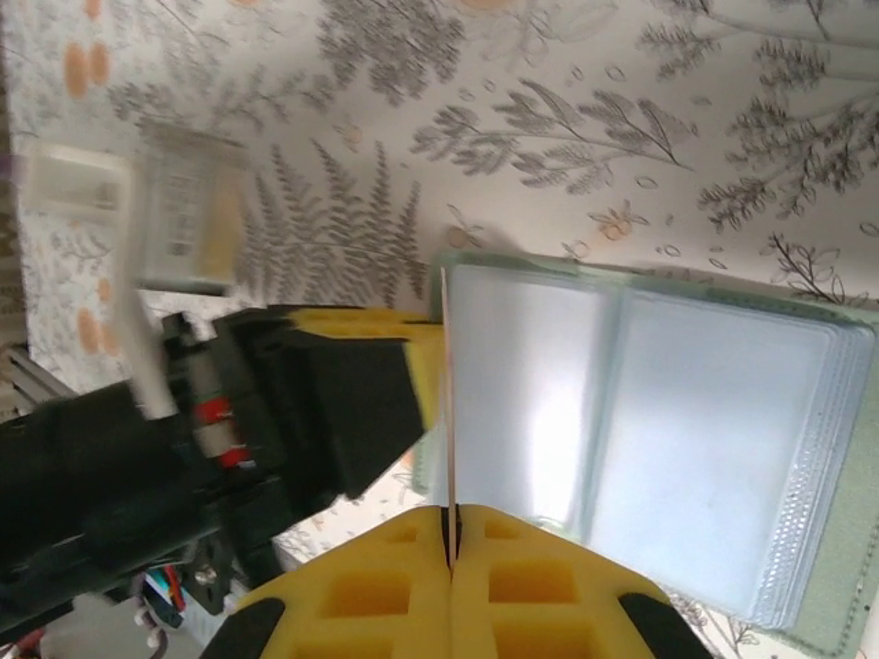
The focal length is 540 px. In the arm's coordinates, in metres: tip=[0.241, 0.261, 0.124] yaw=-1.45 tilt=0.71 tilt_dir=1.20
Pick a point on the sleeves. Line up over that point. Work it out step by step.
Sleeves: pixel (687, 438)
Spot straight below the gripper: (644, 396)
Error right in the image ≈ 0.015 m
Error up in the image ≈ -0.013 m
Image right, in the arm's axes = (cos(yaw), sin(yaw)) = (cos(-1.45), sin(-1.45)) = (0.121, -0.993)
Image up, in the arm's axes = (-sin(yaw), cos(yaw)) = (0.993, 0.121)
Move = error right * image right + error up * image up = 0.015 * (0.121, -0.993) + (-0.013) * (0.993, 0.121) = (-0.011, -0.016) m
Target = tip + move = (0.241, 0.261) + (-0.011, -0.016) = (0.230, 0.245) m
Distance to move = sqrt((-0.011)^2 + (-0.016)^2) = 0.019 m
Lined up before moving (within 0.02 m)? 0.019 < 0.02, so yes
